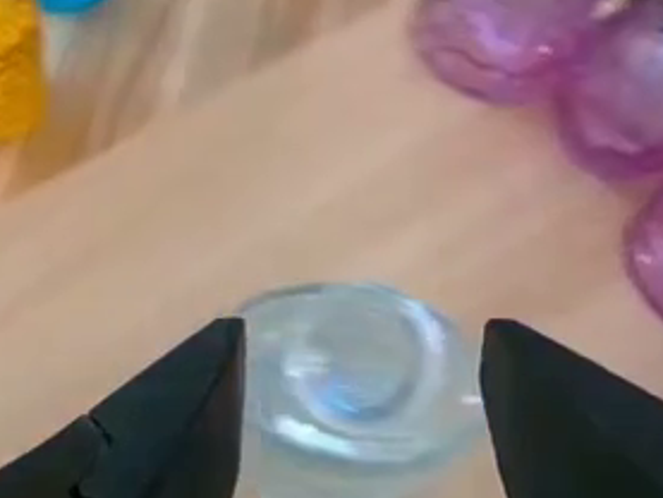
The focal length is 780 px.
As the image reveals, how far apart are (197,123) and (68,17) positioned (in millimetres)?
246

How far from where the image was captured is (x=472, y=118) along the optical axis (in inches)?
12.12

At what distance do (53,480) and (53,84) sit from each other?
1.420 ft

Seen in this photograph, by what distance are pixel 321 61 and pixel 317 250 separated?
3.34 inches

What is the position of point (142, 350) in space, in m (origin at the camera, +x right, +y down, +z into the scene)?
(-0.060, 0.032, 0.243)

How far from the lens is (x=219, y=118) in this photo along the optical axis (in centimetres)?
28.8

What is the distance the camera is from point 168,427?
0.072 meters

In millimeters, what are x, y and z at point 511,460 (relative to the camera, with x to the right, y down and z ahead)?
(22, 26, 96)

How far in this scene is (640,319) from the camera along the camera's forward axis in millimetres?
279

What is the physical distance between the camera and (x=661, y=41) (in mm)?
254

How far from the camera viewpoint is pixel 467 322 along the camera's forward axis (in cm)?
26.8

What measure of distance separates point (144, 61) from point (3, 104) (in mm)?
98

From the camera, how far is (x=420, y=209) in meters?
0.285

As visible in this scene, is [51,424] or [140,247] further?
[140,247]

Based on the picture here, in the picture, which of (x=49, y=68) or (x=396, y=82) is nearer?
(x=396, y=82)

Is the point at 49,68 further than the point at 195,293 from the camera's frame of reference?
Yes

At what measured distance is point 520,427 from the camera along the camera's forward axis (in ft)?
0.303
